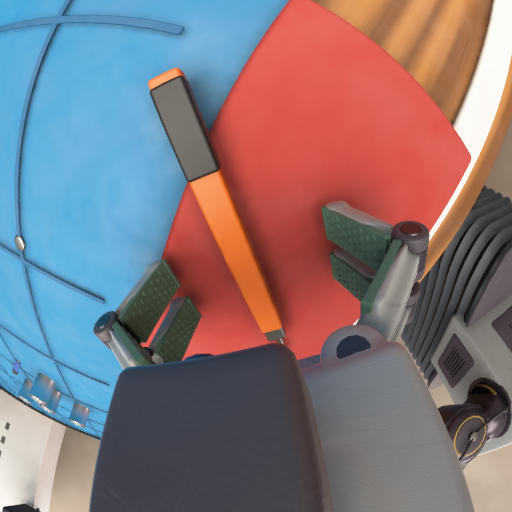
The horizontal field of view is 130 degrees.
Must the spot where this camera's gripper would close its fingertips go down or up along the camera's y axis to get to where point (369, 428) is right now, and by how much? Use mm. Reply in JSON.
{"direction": "down", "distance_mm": 26}

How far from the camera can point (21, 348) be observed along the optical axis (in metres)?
0.213

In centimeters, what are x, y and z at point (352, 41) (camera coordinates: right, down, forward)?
(5.1, -11.3, 7.2)

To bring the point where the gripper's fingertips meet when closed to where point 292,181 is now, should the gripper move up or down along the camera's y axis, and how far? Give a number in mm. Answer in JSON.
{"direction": "up", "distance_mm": 44}

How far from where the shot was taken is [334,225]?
0.356 ft

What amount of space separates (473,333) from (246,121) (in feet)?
1.570

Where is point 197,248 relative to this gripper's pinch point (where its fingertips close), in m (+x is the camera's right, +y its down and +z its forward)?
(-0.033, -0.009, -0.004)

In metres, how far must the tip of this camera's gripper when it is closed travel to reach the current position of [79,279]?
0.146

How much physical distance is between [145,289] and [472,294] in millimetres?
471

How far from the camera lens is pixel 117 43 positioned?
0.220ft

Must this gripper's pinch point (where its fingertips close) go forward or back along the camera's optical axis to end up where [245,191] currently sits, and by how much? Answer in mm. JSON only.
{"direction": "back", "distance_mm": 20}

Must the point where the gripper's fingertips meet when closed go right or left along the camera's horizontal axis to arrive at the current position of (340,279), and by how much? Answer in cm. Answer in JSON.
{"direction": "right", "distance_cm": 5.3}

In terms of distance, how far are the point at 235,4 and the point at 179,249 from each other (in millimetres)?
149

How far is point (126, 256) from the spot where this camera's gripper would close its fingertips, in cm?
8.9

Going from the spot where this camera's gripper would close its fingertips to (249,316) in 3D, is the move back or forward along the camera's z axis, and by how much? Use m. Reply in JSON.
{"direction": "forward", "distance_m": 0.029}

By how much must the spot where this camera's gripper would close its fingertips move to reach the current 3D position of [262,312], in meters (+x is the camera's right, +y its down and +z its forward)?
(0.006, 0.033, 0.010)

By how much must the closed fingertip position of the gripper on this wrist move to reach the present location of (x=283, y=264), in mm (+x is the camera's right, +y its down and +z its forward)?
(19, 1, 6)

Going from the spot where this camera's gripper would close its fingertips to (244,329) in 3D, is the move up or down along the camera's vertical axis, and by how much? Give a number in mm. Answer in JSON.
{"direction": "down", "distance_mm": 54}

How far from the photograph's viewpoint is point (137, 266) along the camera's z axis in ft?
0.474

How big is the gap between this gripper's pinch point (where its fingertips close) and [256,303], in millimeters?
26
